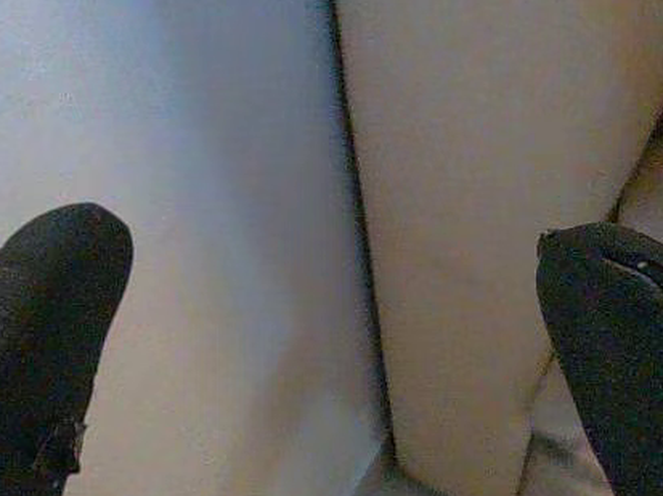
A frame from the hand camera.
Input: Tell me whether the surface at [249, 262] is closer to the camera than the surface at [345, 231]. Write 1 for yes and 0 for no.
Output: 1
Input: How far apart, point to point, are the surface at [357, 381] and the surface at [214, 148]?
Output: 35.3 centimeters
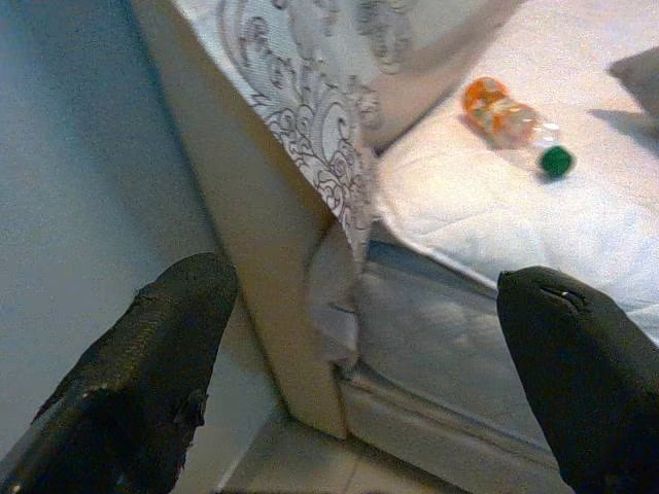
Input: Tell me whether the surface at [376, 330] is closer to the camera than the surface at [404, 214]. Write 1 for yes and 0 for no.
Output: 0
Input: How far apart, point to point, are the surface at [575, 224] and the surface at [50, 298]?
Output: 50.2 centimeters
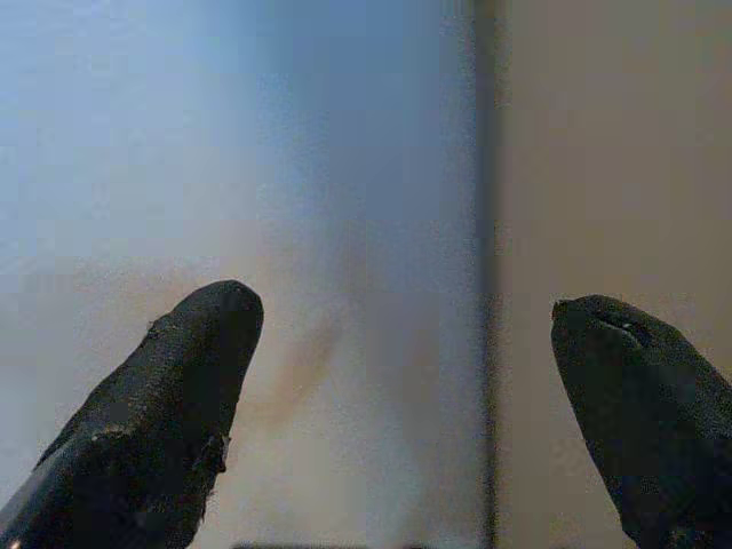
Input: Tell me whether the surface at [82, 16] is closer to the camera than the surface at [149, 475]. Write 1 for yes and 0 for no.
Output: 0
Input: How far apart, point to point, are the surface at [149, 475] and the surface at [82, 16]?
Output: 11.4 centimeters
